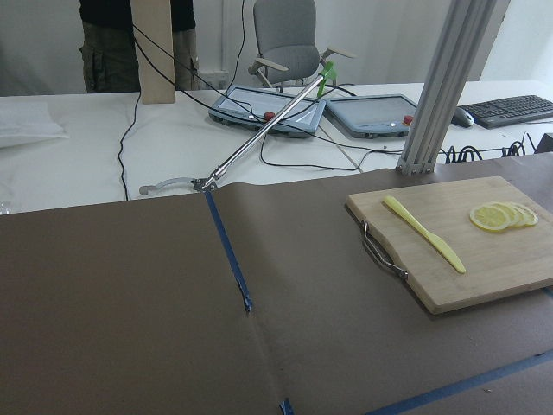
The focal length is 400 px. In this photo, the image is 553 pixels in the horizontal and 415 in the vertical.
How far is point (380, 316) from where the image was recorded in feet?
1.58

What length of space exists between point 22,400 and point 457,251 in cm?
54.1

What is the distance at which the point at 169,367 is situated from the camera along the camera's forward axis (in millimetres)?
404

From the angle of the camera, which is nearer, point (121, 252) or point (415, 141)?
point (121, 252)

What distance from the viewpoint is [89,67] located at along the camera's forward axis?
1.42 m

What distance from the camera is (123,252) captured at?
52.6 centimetres

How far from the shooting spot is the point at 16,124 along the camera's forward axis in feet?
2.92

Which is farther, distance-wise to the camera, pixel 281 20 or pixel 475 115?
pixel 281 20

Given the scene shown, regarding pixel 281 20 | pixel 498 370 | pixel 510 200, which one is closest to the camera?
pixel 498 370

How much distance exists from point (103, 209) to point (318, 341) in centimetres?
36.4

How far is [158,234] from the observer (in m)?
0.56

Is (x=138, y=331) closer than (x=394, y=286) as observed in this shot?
Yes

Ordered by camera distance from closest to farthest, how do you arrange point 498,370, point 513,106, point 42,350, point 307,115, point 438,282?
point 42,350 < point 498,370 < point 438,282 < point 307,115 < point 513,106

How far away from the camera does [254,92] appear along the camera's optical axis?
47.43 inches

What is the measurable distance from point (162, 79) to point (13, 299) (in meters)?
0.80

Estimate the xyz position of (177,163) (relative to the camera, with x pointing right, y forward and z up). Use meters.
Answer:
(-0.225, 0.910, 0.104)

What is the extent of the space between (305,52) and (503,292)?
1.97 metres

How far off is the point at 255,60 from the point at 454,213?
1.57m

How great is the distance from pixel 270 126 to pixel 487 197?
1.695 feet

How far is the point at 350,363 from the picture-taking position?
428 millimetres

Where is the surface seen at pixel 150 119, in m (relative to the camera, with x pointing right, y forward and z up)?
(-0.335, 1.068, 0.239)

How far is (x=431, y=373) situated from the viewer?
0.43 m

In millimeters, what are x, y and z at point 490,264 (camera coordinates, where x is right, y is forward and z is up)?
(294, 554, -75)
